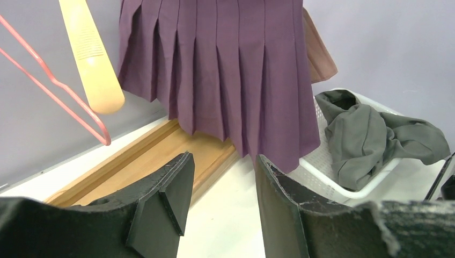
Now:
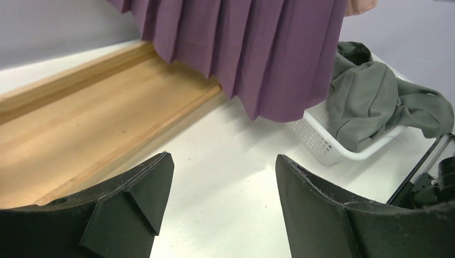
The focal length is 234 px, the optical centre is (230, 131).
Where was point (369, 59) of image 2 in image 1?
[356, 102]
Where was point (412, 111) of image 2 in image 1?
[404, 143]
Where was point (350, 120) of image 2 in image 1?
[347, 161]
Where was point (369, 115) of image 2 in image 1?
[363, 154]
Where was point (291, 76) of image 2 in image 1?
[284, 136]
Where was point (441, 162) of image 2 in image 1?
[442, 187]
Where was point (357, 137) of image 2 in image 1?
[354, 177]
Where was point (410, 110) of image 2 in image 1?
[402, 143]
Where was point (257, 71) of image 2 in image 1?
[257, 136]
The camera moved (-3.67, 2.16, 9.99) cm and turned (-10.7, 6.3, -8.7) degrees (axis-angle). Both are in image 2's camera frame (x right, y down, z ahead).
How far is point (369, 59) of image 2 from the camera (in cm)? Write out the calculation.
Match in image 1: (356, 102)
Lens distortion: small
Corrected for the turn = (356, 102) rotated by (10.7, -6.3, 8.7) degrees = (334, 76)
Parallax in x = 334 - 369 = -35 px
Pixels from centre = 334 - 230 = 104 px
Depth = (focal length * move right - pixels from centre * move ahead) / parallax = (234 * (-3.67) - 104 * 9.99) / (-35) = (-858.78 - 1038.96) / (-35) = -1897.74 / (-35) = 54.2 cm
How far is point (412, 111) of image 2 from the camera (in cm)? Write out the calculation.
Match in image 1: (404, 143)
Lens distortion: small
Corrected for the turn = (404, 143) rotated by (10.7, -6.3, 8.7) degrees = (366, 123)
Parallax in x = 366 - 412 = -46 px
Pixels from centre = 366 - 230 = 136 px
Depth = (focal length * move right - pixels from centre * move ahead) / parallax = (234 * (-3.67) - 136 * 9.99) / (-46) = (-858.78 - 1358.64) / (-46) = -2217.42 / (-46) = 48.2 cm
